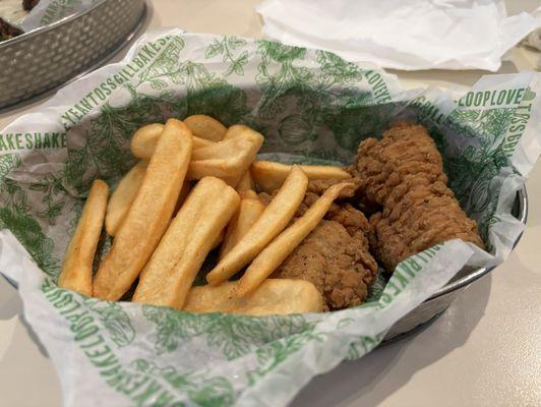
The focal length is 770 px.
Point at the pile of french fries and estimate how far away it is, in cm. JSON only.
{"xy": [200, 221], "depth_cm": 34.1}
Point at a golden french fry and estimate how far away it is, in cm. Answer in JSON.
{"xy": [146, 213], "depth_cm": 34.8}
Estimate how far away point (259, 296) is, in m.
0.32
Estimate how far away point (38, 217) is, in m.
0.38
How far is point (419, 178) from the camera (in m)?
0.35
